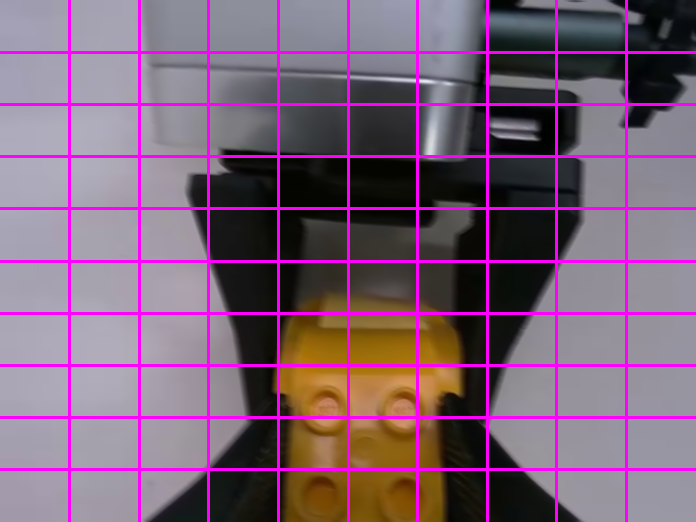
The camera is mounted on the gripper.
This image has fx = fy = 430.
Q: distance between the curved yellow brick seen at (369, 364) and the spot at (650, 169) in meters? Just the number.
0.193
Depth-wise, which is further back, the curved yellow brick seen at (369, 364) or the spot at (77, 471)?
spot at (77, 471)
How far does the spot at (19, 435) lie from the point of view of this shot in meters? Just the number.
0.141
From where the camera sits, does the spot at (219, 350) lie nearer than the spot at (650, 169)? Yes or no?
yes
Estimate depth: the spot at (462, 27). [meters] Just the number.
0.064
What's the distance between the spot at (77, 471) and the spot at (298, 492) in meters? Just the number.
0.099
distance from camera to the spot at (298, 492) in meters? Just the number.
0.082
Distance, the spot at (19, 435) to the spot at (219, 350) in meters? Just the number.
0.069
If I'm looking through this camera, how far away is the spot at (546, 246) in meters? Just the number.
0.102
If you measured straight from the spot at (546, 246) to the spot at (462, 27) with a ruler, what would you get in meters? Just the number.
0.057
